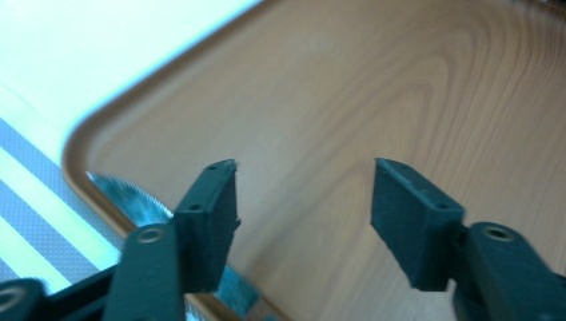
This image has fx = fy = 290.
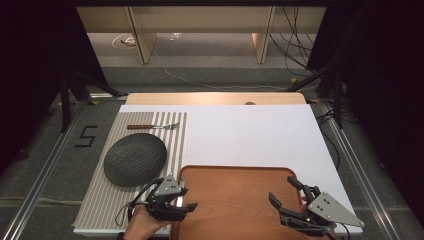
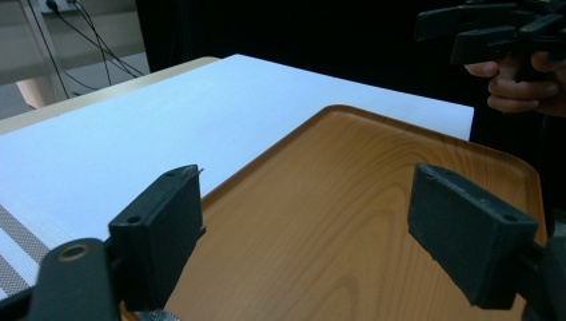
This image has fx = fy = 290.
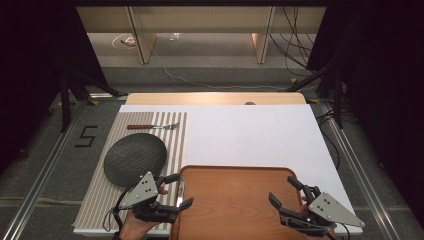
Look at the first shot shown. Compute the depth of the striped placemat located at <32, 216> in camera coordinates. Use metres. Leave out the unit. 0.146
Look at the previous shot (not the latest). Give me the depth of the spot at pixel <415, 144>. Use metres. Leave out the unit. 0.379
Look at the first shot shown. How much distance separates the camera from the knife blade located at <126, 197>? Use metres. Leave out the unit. 0.151
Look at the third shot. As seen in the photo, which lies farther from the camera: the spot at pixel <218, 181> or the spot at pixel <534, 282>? spot at pixel <218, 181>
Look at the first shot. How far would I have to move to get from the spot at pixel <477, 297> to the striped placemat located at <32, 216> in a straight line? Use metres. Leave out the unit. 0.188
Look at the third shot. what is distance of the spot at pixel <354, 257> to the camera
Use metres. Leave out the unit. 0.230
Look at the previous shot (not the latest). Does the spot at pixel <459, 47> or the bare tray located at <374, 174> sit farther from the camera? bare tray located at <374, 174>
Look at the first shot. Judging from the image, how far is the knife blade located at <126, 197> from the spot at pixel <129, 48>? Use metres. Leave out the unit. 0.121
